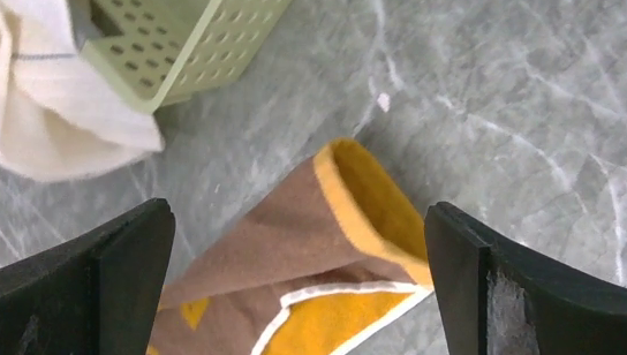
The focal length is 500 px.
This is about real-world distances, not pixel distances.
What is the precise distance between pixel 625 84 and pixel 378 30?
13.1cm

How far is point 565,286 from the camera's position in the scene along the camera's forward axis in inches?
3.21

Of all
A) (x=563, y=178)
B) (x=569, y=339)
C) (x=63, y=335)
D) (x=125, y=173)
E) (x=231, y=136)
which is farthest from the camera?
(x=125, y=173)

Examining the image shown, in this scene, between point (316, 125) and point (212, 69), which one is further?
point (316, 125)

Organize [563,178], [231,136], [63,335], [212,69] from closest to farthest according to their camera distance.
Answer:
[63,335], [563,178], [212,69], [231,136]

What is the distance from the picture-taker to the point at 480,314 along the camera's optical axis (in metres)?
0.099

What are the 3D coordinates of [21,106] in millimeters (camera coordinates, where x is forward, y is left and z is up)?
(381, 225, 55)

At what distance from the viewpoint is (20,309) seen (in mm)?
76

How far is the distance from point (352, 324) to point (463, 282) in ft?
0.787

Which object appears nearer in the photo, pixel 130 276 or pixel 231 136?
pixel 130 276

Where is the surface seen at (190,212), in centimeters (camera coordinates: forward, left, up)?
(39.6, 9.6, -2.7)

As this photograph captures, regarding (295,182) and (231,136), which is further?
(231,136)

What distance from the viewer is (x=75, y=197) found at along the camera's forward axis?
1.512ft

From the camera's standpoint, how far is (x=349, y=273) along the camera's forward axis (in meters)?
0.319

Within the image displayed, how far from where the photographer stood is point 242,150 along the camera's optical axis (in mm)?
357

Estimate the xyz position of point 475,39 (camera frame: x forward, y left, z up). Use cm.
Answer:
(26.6, -8.8, 7.5)

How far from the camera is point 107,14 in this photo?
0.313 metres

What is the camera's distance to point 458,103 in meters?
0.278

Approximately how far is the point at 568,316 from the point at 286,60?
0.917 feet

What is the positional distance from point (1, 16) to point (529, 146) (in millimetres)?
344

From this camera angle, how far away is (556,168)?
0.859 feet

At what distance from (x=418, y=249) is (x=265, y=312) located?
0.134 m

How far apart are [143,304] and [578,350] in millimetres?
99
